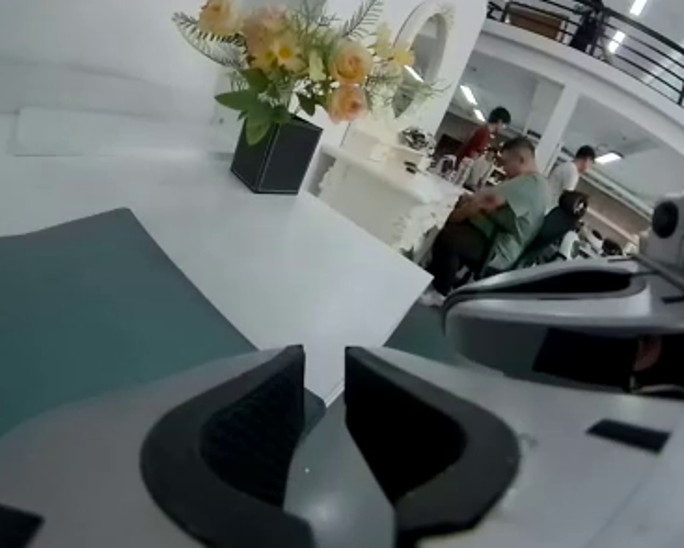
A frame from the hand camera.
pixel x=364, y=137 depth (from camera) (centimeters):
101.9
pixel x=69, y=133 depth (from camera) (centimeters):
26.9
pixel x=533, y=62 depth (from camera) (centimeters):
245.3
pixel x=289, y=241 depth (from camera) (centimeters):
33.0
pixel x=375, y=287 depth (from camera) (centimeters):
33.0
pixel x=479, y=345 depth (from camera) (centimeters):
11.2
